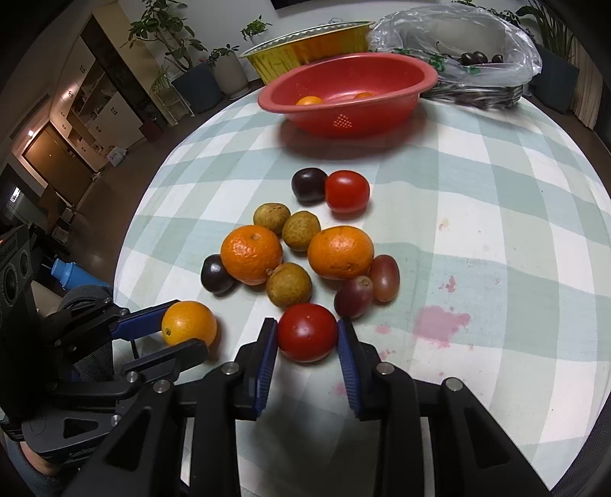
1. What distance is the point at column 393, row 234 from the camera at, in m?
0.148
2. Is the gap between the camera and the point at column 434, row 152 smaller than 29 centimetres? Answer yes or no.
yes
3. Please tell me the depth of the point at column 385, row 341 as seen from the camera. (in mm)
118
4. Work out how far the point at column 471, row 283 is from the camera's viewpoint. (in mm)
116
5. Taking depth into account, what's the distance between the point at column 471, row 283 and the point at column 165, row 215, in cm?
31.9
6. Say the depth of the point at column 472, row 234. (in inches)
5.1
